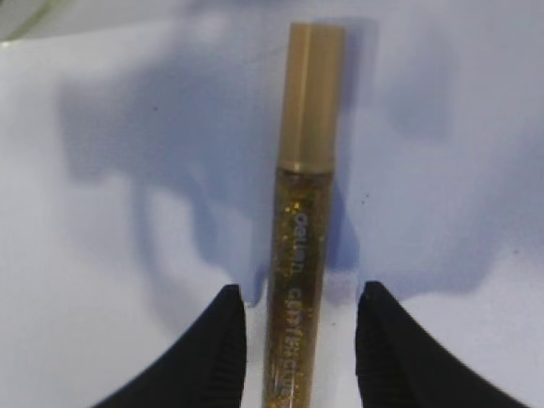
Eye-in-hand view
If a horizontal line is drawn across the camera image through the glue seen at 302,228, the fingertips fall below it.
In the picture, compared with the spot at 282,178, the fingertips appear lower.
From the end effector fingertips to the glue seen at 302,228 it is 0.020 m.
